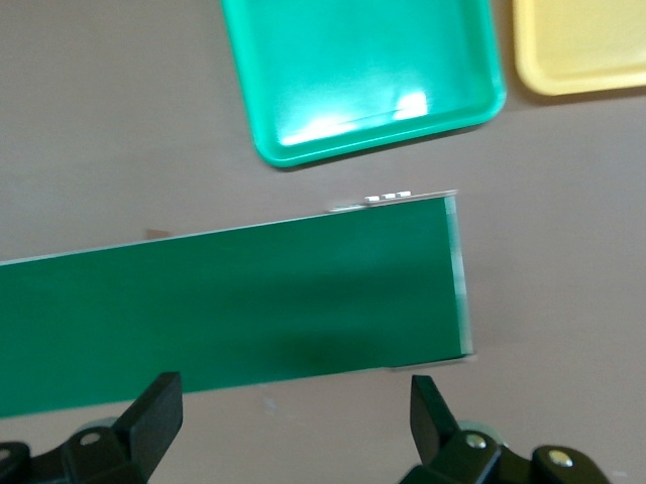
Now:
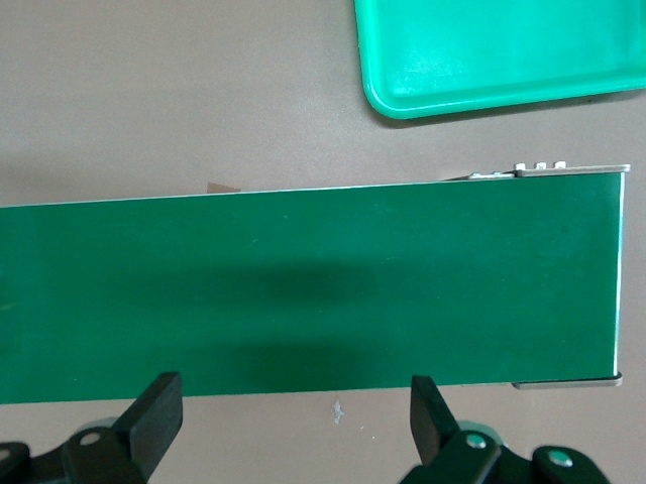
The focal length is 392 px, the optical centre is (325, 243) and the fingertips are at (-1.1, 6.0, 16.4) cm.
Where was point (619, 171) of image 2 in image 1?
[450, 195]
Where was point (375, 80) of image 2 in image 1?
[263, 137]
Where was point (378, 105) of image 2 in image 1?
[266, 157]
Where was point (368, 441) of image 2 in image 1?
[298, 427]
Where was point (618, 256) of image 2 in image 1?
[455, 260]
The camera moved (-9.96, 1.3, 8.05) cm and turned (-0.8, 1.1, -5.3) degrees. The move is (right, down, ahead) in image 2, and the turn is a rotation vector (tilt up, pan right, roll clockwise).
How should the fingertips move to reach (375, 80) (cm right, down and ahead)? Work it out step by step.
Same point in image 1: (263, 137)
Lens distortion: small
Without the rotation = (263, 137) rotated by (0.8, -1.1, 5.3) degrees = (265, 125)
Shift in x = 265 - 375 = -110 px
Pixels from centre = 265 - 325 = -60 px
Depth = (focal length * move right - pixels from centre * move ahead) / shift = (392 * (-9.96) - (-60) * 8.05) / (-110) = (-3904.32 - (-483)) / (-110) = -3421.32 / (-110) = 31.1 cm
Right of the camera ~ 4.0 cm
Down from the camera ~ -13.1 cm
Offset = (right, down, depth) - fingertips = (4.0, -13.1, 31.1) - (-1.1, 6.0, 16.4) = (5.1, -19.1, 14.7) cm
Between the fingers? no
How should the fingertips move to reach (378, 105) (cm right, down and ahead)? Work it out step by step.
Same point in image 1: (266, 157)
Lens distortion: small
Without the rotation = (266, 157) rotated by (0.8, -1.1, 5.3) degrees = (267, 146)
Shift in x = 267 - 378 = -111 px
Pixels from centre = 267 - 325 = -58 px
Depth = (focal length * move right - pixels from centre * move ahead) / shift = (392 * (-9.96) - (-58) * 8.05) / (-111) = (-3904.32 - (-466.9)) / (-111) = -3437.42 / (-111) = 31.0 cm
Right of the camera = (x - centre x) * depth / focal length = (378 - 325) * 31.0 / 392 = 4.2 cm
Down from the camera = (y - centre y) * depth / focal length = (105 - 243) * 31.0 / 392 = -10.9 cm
Offset = (right, down, depth) - fingertips = (4.2, -10.9, 31.0) - (-1.1, 6.0, 16.4) = (5.3, -16.9, 14.6) cm
Between the fingers? no
